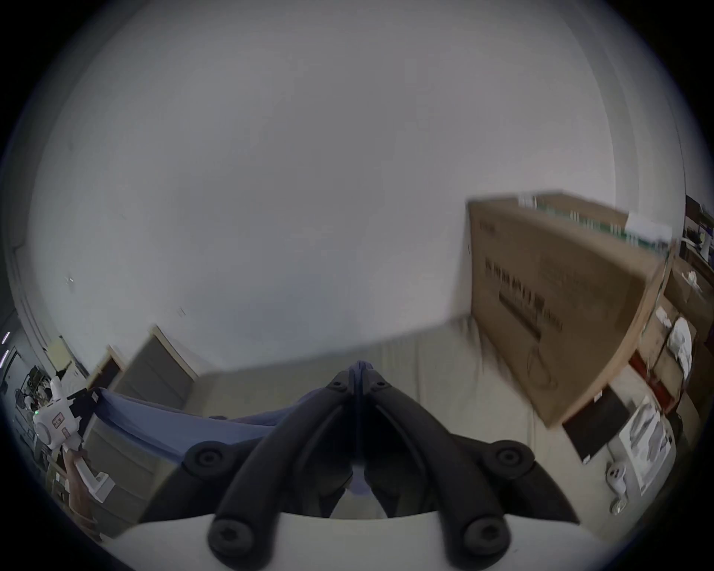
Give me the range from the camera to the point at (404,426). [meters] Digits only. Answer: 0.061
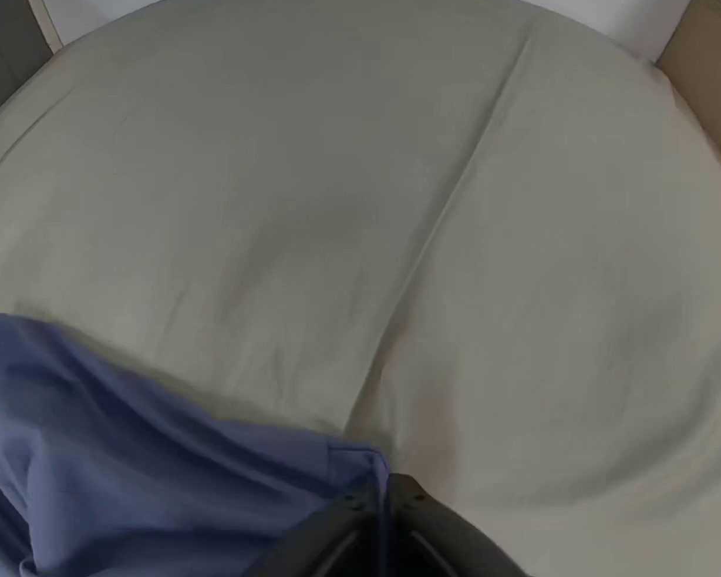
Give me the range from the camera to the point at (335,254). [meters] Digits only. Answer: 0.132
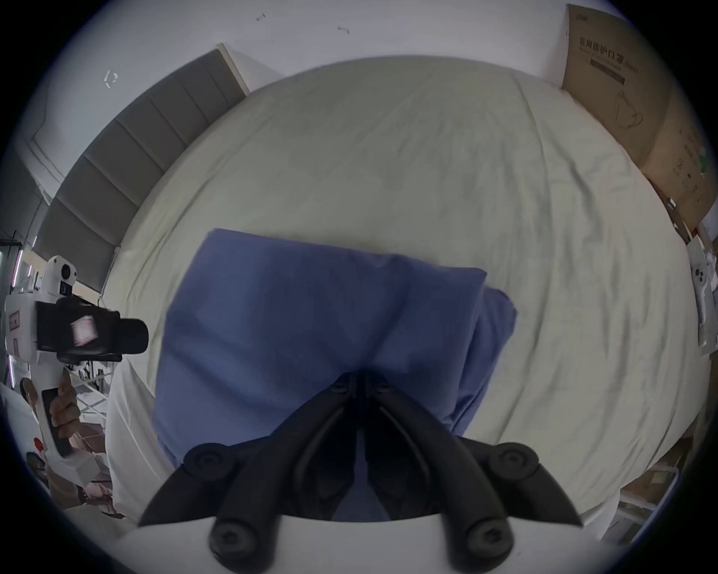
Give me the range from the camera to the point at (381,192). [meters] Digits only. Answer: 0.172
